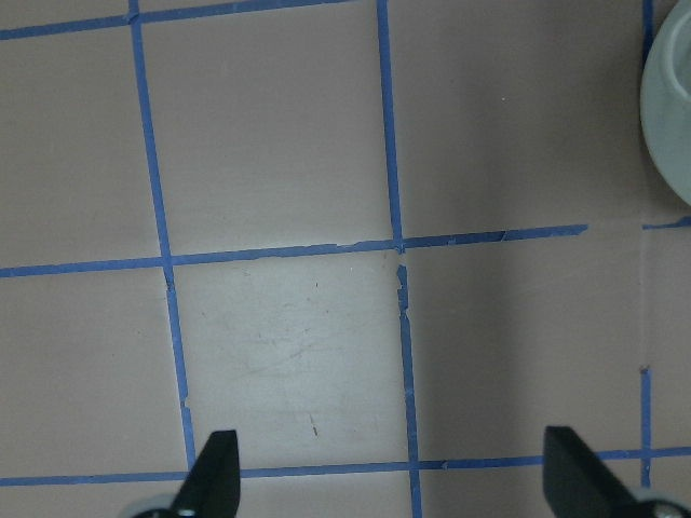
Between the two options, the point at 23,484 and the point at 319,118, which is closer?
the point at 319,118

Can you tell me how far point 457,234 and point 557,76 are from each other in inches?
6.91

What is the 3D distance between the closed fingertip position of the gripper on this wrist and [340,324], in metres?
0.360

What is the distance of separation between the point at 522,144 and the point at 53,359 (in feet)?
1.768

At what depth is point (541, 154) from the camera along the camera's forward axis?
0.485 meters

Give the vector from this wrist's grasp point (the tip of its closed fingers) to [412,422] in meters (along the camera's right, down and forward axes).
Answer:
(0.056, 0.114, 0.370)

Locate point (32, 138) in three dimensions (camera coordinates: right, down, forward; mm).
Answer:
(-322, -125, 509)

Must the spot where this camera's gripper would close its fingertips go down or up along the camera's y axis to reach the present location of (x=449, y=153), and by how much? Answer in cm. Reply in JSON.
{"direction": "up", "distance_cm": 16.2}

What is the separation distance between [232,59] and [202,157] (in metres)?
0.099

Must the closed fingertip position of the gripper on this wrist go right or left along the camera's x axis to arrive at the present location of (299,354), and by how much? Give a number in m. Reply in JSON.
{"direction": "left", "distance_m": 0.064}

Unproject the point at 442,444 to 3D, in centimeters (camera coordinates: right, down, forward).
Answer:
(10.0, 19.5, 53.2)

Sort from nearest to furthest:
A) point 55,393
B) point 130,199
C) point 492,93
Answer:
point 492,93 < point 130,199 < point 55,393

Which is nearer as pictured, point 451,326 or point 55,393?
point 451,326

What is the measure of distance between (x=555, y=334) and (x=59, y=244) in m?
0.521

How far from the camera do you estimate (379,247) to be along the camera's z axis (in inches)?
19.94

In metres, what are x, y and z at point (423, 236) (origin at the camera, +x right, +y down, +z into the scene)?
(0.076, -0.024, 0.503)

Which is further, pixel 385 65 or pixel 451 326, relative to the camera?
pixel 451 326

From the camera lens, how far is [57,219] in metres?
0.520

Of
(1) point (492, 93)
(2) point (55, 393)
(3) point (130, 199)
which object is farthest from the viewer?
(2) point (55, 393)

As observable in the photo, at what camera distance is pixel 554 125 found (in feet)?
1.575

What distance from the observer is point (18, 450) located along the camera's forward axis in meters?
0.560

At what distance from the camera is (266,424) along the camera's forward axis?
54.0cm

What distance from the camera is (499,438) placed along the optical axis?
52.8 centimetres

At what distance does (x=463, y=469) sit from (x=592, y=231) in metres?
0.281

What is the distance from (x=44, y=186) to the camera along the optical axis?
0.516 m

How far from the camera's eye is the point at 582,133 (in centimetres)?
48.0

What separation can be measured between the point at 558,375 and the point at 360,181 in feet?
0.932
